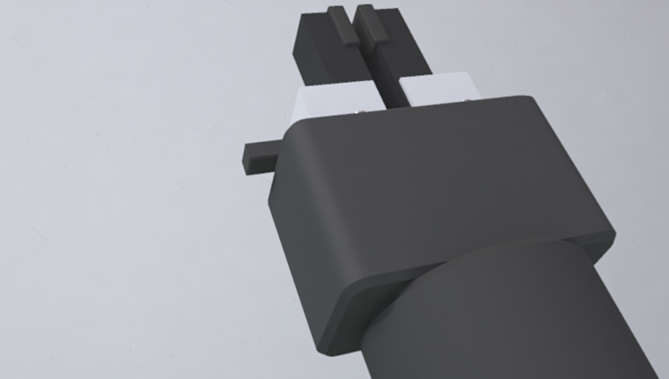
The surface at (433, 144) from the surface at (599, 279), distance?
5.4 centimeters

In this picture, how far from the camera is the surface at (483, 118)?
21.6 centimeters

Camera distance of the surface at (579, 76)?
140.0 centimeters

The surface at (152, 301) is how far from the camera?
123.5 centimeters

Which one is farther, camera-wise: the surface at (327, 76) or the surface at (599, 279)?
the surface at (327, 76)

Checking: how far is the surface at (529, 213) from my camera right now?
19.9 centimeters

